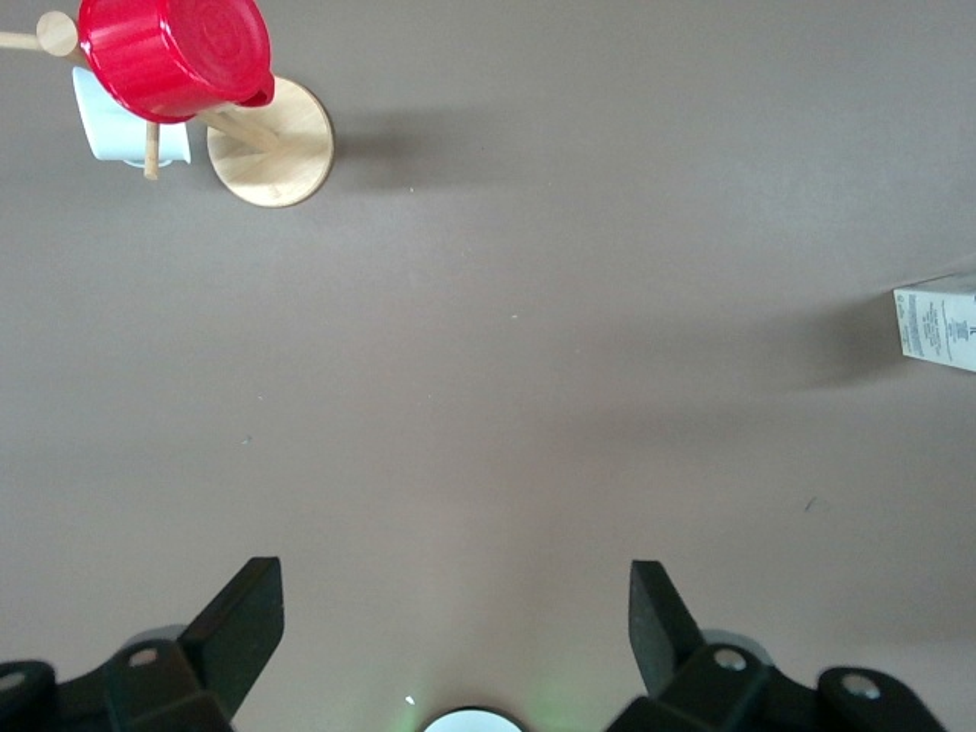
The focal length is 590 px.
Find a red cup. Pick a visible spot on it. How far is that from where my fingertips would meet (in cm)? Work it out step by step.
Where the fingertips would meet: pixel (455, 596), depth ≈ 16.4 cm
Red cup: pixel (174, 60), depth ≈ 30.6 cm
Ahead = object depth − fingertip depth = 30.6 − 16.4 = 14.2 cm
Right of the fingertips ≈ -15.6 cm
Down from the fingertips ≈ -22.6 cm
Distance = √(ahead² + right² + down²) = √(14.2² + (-15.6)² + (-22.6)²) = 30.9 cm
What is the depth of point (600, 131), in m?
0.583
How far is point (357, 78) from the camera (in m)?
0.580
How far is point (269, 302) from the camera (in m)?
0.624
